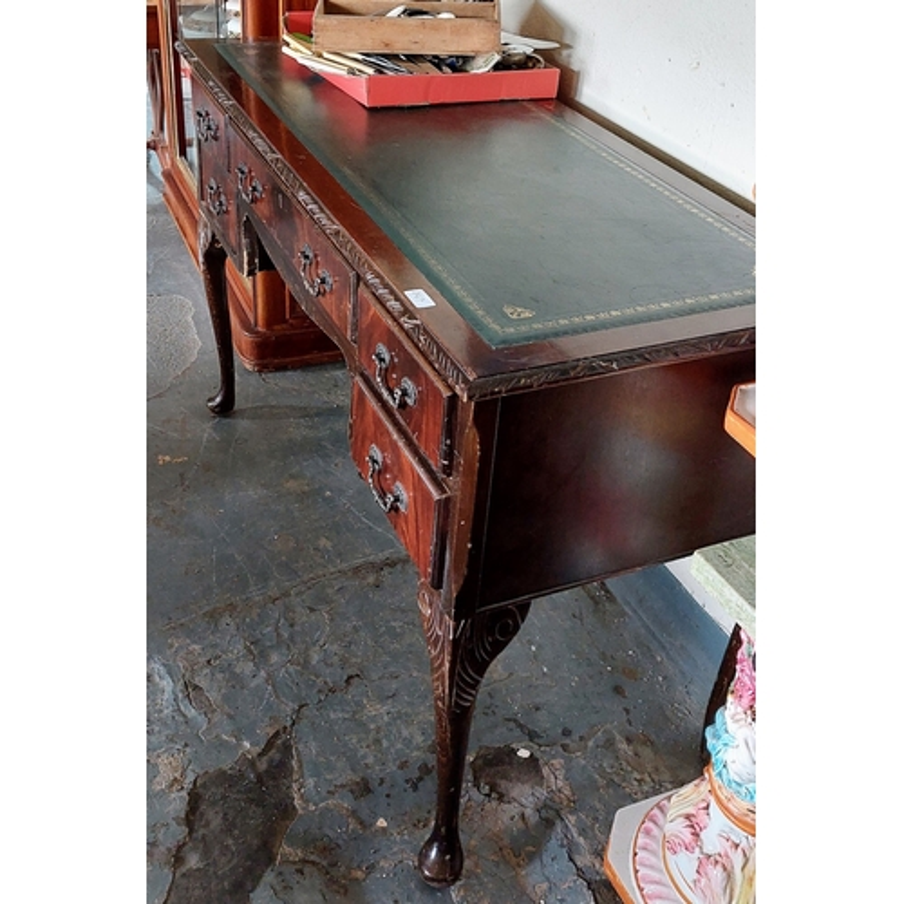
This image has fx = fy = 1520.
Question: The wooden desk leg seen at (454, 715), length end to end?
Answer: Approx. 0.38 m

Question: What's the camera's distance to the desk drawer seen at (398, 483)?
Answer: Approx. 2.12 m

Question: Compute the depth of the red shallow box in camera coordinates.
Answer: Approx. 2.68 m

Question: Work out how far the desk drawer seen at (398, 483) is from the wooden desk leg seen at (454, 715).
Answer: Approx. 0.36 m

